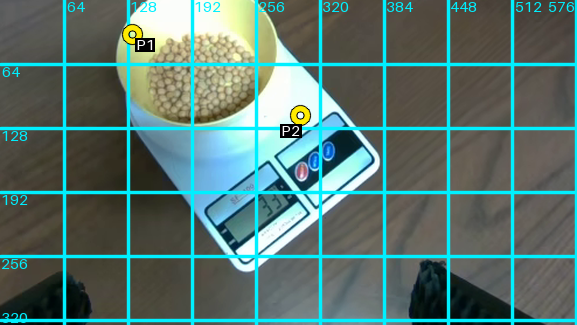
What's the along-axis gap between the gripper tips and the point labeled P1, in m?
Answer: Approximately 0.229m
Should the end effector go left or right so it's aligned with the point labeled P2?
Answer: Right
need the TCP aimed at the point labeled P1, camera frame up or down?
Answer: Up
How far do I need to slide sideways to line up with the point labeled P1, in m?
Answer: Left 0.089m
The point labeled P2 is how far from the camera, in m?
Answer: Approximately 0.327m
